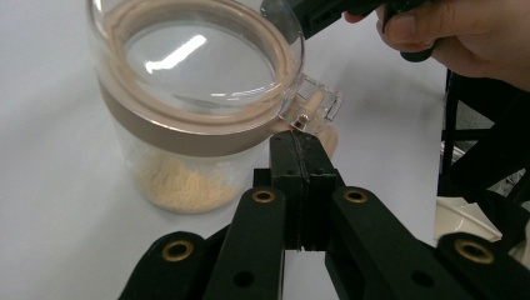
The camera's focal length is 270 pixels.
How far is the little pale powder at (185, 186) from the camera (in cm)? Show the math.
True size ≈ 5.9 cm
Endpoints: (134, 173), (230, 199)
Size in the image = √((230 − 134)² + (199 − 173)²) = 99 px
Distance = focal length × true size ÷ size in the image = 270 × 5.9 ÷ 99 = 16.1 cm
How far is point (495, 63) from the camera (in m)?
0.187
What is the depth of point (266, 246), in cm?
5.7
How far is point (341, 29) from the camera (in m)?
0.316
